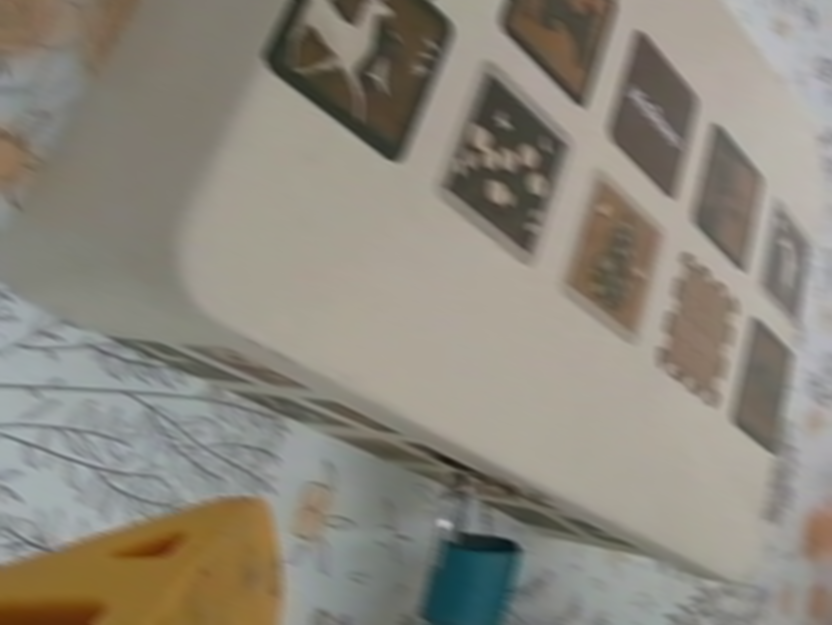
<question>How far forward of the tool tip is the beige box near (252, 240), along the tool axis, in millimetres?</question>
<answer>86 millimeters</answer>
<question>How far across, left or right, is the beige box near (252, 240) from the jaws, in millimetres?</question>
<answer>left: 59 millimeters</answer>
